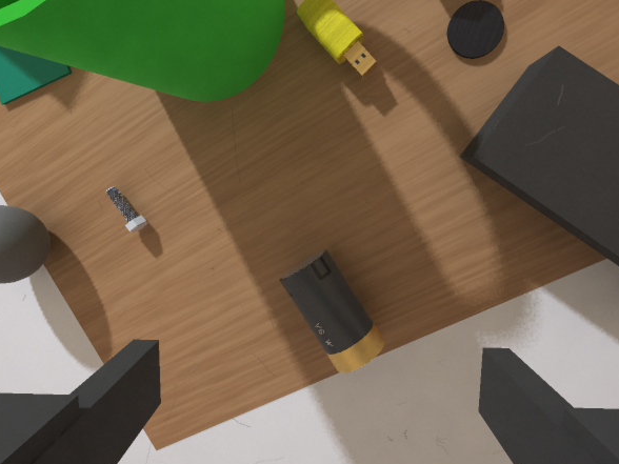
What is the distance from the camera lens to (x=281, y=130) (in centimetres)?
18.8

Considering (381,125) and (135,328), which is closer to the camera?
(381,125)

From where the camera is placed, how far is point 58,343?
9.32 inches

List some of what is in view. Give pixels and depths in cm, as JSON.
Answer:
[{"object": "plug", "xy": [335, 32], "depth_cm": 16.4}, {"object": "block", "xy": [576, 156], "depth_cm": 13.8}, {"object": "battery", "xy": [333, 311], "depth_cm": 17.2}, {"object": "coin", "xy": [475, 28], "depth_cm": 16.2}, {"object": "bolt", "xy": [126, 210], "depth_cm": 20.4}, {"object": "ball", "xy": [10, 244], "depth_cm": 19.2}]

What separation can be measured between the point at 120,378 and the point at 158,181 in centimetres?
11.7

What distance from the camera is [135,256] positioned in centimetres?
21.6

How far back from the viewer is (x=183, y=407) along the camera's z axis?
22.7 cm

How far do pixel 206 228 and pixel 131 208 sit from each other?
0.040 metres

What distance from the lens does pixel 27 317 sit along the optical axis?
9.36 inches

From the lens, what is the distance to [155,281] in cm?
21.6

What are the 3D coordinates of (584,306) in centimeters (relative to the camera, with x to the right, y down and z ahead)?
(12.1, 3.3, 17.6)

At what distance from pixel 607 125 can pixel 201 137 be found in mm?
166

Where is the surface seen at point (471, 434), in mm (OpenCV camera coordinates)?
(79, 99, 197)

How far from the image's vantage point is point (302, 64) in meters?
0.181

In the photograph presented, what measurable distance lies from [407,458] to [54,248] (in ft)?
0.723

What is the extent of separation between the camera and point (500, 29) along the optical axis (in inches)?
6.33

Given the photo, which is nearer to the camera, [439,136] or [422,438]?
[439,136]
